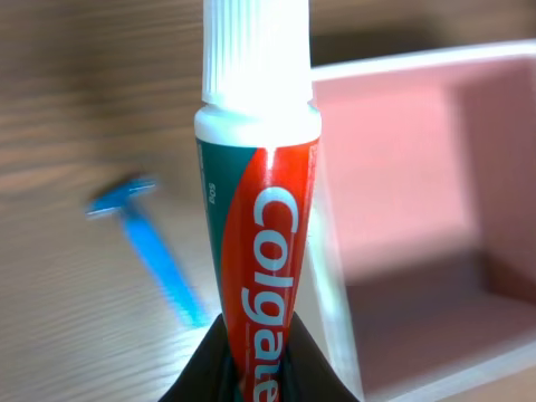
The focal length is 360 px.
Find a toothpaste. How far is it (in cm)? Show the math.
Pixel: (257, 118)
Edge pixels: (204, 201), (309, 201)
Apparent size = 309 − 204 = 105 px
Real size ≈ 1.7 cm
Depth = focal length × real size / apparent size = 360 × 1.7 / 105 = 5.8 cm
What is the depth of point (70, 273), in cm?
24.4
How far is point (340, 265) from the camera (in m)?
0.292
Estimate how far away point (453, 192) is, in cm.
31.9
